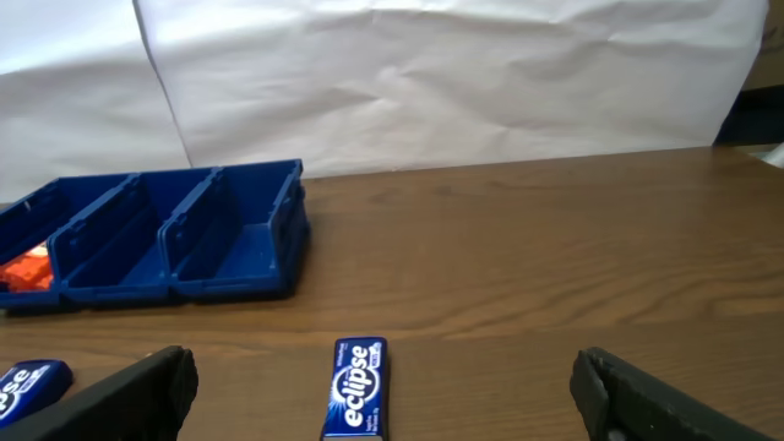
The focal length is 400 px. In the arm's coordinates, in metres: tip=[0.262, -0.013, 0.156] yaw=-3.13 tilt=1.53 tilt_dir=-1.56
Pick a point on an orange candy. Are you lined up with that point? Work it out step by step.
Orange candy: pixel (25, 270)
Going straight down, the gripper lands: below the picture
Offset right in the picture ≈ -0.362 m
Offset up in the picture ≈ 0.226 m
Picture right, in the arm's axes = (cos(yaw), sin(yaw)) = (cos(-3.13), sin(-3.13)) = (-1.000, -0.012)
Picture up, in the arm's axes = (-sin(yaw), cos(yaw)) = (0.012, -1.000)
Move = offset right × picture right + offset up × picture up = -0.362 × (-1.000, -0.012) + 0.226 × (0.012, -1.000) = (0.365, -0.222) m
Goal = tip + move = (0.262, -0.013) + (0.365, -0.222) = (0.627, -0.235) m
Distance to move = √(0.365² + (-0.222)²) = 0.427 m
Lined up (within 0.02 m)? 0.427 ≥ 0.02, so no
